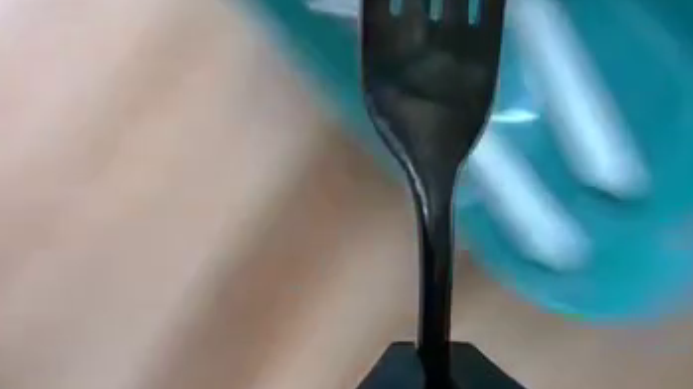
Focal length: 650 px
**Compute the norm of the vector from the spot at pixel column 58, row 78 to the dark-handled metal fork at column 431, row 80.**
About 8.4 inches

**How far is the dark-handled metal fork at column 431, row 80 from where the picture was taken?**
About 4.0 inches

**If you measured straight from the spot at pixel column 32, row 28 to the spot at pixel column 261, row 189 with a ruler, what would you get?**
About 4.4 inches

